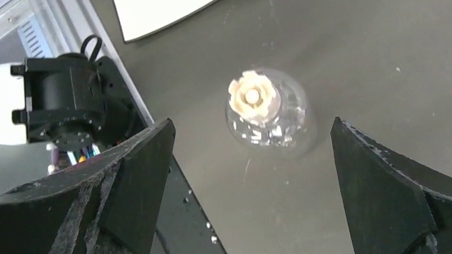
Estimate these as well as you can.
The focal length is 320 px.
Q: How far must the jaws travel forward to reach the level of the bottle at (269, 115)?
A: The bottle at (269, 115): 4.6cm.
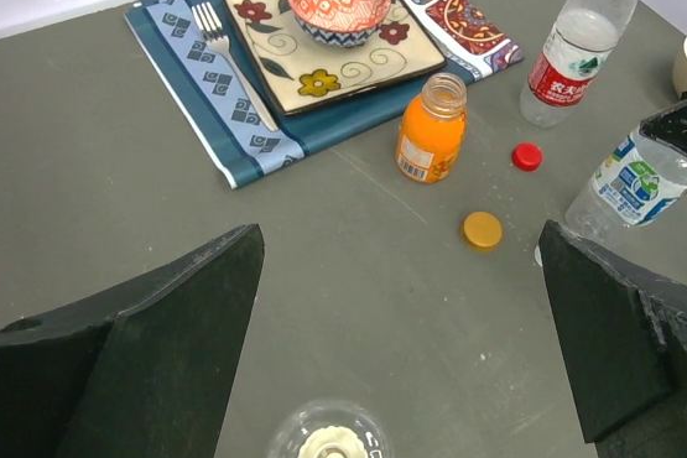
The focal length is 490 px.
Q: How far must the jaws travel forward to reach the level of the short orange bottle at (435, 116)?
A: The short orange bottle at (435, 116): 23.6cm.
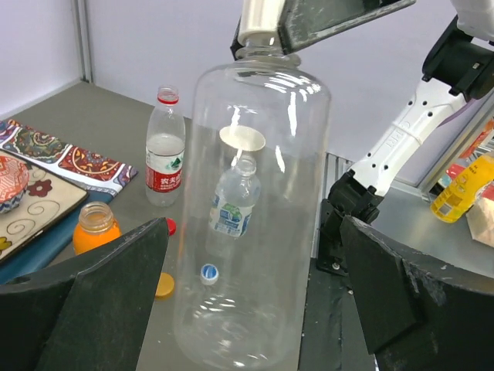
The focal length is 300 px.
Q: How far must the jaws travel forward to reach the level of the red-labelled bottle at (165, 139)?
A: The red-labelled bottle at (165, 139): 27.7cm.
